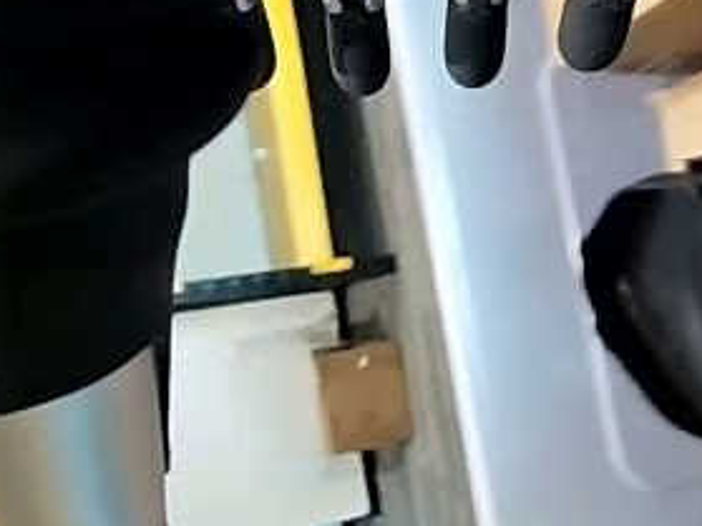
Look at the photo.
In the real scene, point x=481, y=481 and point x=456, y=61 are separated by thirty centimetres, point to point.
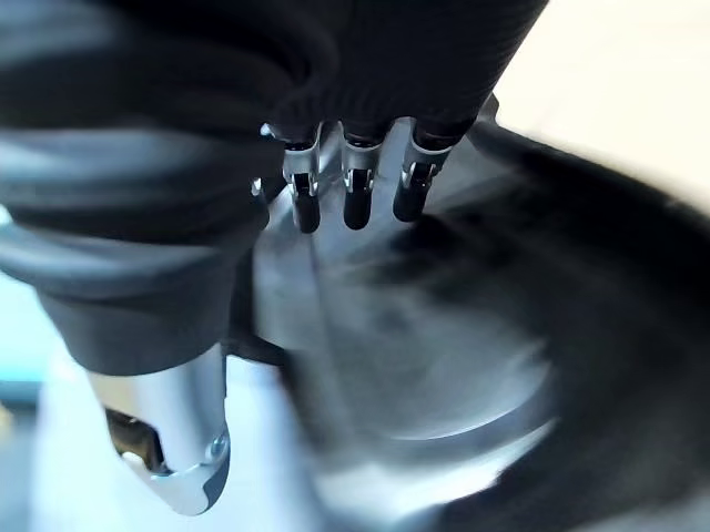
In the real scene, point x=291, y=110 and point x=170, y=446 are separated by eight centimetres, point to point.
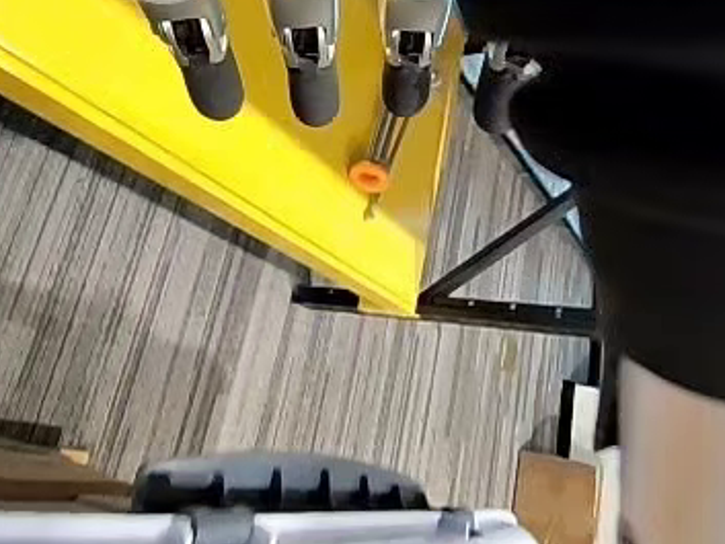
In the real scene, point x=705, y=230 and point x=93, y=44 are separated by forty-five centimetres, point to point.
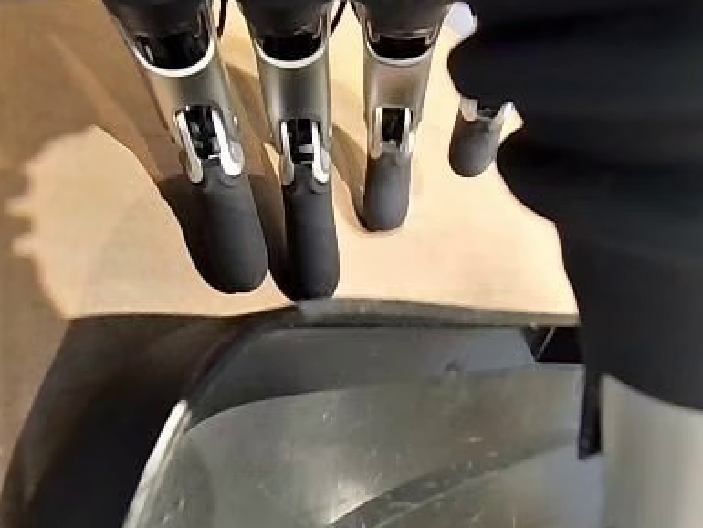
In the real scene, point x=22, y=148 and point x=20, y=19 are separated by three centimetres, point to point.
